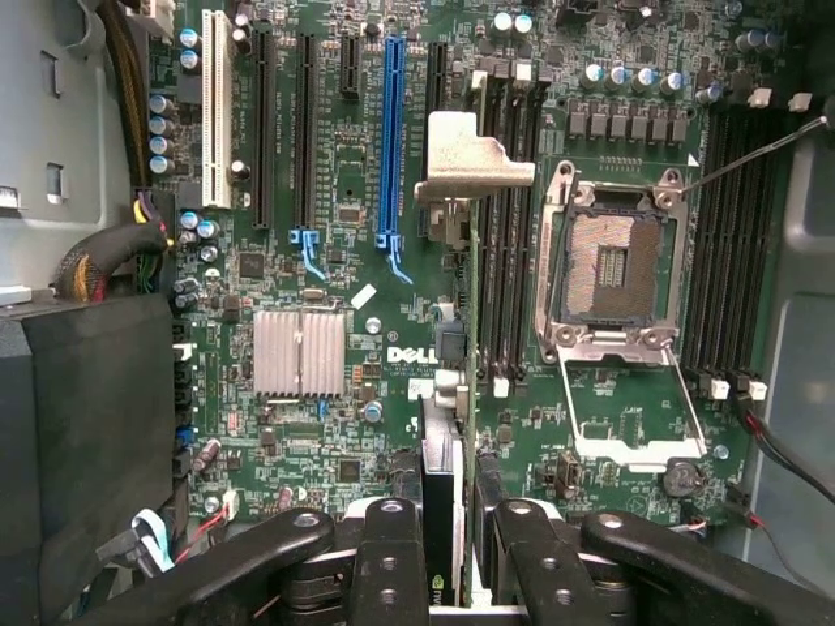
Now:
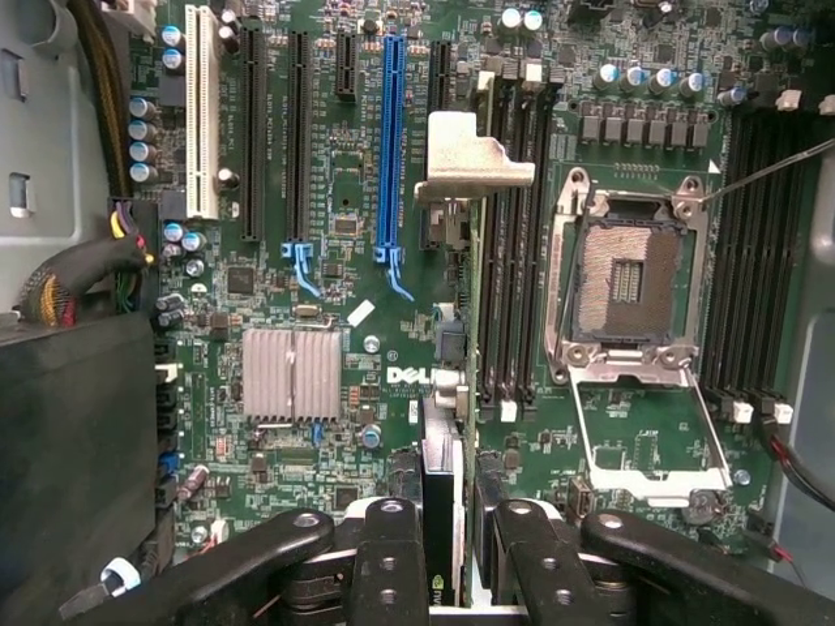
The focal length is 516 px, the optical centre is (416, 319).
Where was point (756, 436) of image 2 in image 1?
[734, 413]
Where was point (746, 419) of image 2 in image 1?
[723, 395]
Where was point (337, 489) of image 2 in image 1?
[341, 462]
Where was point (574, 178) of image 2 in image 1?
[562, 170]
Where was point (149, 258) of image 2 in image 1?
[170, 242]
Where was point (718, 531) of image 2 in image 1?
[699, 503]
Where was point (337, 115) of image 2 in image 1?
[341, 111]
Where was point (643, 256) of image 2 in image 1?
[627, 243]
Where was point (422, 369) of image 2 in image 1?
[420, 349]
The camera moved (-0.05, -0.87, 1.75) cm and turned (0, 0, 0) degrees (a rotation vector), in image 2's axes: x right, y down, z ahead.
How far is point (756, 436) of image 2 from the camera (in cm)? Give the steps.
In image 1: (734, 413)
Lens distortion: small
Corrected for the turn = (734, 413) rotated by (0, 0, 0) degrees = (734, 413)
Parallax in y = 413 - 436 = -23 px
Pixels from centre = 413 - 319 = 94 px
Depth = (focal length * move down - pixels from centre * move ahead) / parallax = (516 * (-0.87) - 94 * 1.75) / (-23) = (-448.92 - 164.5) / (-23) = -613.42 / (-23) = 26.7 cm
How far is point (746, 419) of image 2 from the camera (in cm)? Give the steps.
In image 1: (723, 395)
Lens distortion: small
Corrected for the turn = (723, 395) rotated by (0, 0, 0) degrees = (723, 395)
Parallax in y = 395 - 419 = -24 px
Pixels from centre = 395 - 319 = 76 px
Depth = (focal length * move down - pixels from centre * move ahead) / parallax = (516 * (-0.87) - 76 * 1.75) / (-24) = (-448.92 - 133) / (-24) = -581.92 / (-24) = 24.2 cm
